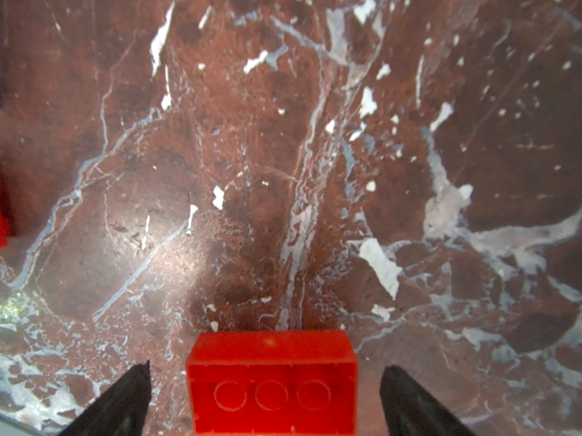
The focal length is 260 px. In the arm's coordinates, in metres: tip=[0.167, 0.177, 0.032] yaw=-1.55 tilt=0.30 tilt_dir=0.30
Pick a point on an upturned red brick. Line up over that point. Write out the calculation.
Upturned red brick: pixel (272, 383)
Spot straight below the gripper: (260, 369)
Error right in the picture ≈ 0.005 m
Error up in the picture ≈ -0.005 m
Picture right, in the arm's axes = (cos(yaw), sin(yaw)) = (cos(-1.55), sin(-1.55)) = (0.021, -1.000)
Picture up, in the arm's axes = (-sin(yaw), cos(yaw)) = (1.000, 0.021)
Move = error right × picture right + error up × picture up = 0.005 × (0.021, -1.000) + (-0.005) × (1.000, 0.021) = (-0.005, -0.005) m
Target = tip + move = (0.167, 0.177) + (-0.005, -0.005) = (0.162, 0.172) m
Length of the move = √((-0.005)² + (-0.005)²) = 0.007 m
Lined up already (within 0.02 m)? 0.007 < 0.02, so yes
